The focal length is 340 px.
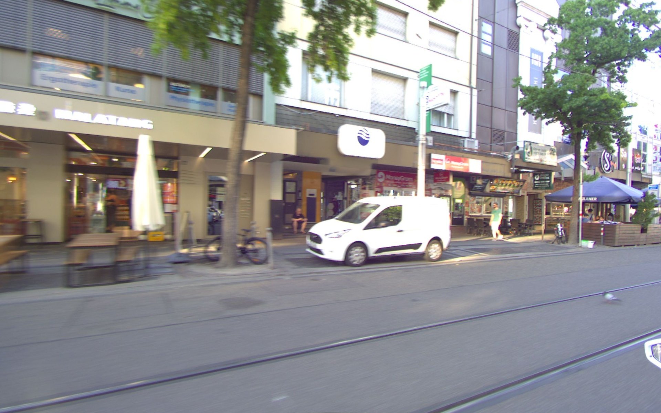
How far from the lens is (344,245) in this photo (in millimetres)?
8725

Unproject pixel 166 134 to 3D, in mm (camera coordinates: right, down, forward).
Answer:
(-4421, -1916, 8998)

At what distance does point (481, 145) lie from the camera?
62.1 feet

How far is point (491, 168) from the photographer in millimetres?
15614

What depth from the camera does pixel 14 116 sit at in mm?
7533

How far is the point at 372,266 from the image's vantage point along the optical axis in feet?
28.8

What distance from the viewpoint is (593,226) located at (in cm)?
1608

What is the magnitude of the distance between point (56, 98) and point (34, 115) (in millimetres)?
574

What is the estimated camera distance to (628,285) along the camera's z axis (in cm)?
698

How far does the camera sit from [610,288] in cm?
672

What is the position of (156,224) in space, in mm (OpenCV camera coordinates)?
(-3847, 329, 7395)

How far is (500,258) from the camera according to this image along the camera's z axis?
402 inches

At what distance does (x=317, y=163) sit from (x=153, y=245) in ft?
23.5

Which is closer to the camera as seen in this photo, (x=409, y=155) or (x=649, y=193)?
(x=409, y=155)

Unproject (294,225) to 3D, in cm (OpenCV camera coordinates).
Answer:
(-157, 66, 1384)

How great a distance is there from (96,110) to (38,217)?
3.90 meters

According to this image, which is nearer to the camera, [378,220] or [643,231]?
[378,220]

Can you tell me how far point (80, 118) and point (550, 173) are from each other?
24.4 meters

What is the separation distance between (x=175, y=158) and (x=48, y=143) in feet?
11.4

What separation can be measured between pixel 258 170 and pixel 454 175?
418 inches

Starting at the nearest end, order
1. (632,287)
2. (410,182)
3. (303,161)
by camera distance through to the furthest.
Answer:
1. (632,287)
2. (303,161)
3. (410,182)

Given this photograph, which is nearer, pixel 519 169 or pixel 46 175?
pixel 46 175

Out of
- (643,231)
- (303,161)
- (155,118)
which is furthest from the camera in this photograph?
(643,231)
